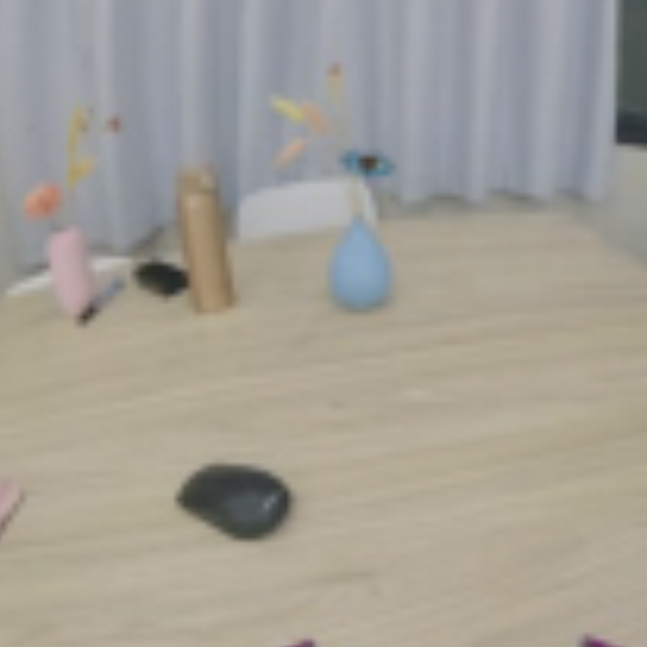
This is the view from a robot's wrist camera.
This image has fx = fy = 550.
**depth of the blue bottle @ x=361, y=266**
The blue bottle @ x=361, y=266 has a depth from the camera of 72.8 cm.

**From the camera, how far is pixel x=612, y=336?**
Pixel x=612, y=336 lies at roughly 67.8 cm from the camera.

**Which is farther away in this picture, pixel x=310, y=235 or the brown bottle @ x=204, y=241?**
As for pixel x=310, y=235 and the brown bottle @ x=204, y=241, the farther away is pixel x=310, y=235.

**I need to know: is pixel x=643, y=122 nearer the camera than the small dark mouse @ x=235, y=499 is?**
No.

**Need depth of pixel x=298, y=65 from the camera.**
Pixel x=298, y=65 sits 133.0 cm from the camera.

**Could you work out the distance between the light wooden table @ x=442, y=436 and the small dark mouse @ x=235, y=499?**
A string stretched from the light wooden table @ x=442, y=436 to the small dark mouse @ x=235, y=499 would measure 21.4 cm.

